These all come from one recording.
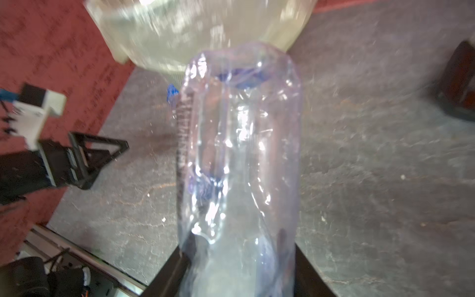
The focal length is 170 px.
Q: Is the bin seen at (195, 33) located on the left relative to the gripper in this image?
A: Yes.
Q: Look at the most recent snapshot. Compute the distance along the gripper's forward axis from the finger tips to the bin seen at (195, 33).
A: About 0.123 meters.
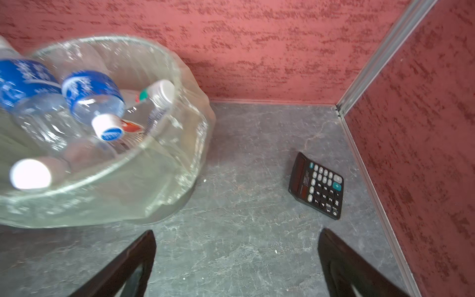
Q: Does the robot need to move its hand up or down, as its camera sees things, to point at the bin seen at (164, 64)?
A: Up.
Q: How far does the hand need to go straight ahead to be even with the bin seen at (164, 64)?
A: About 0.239 meters.
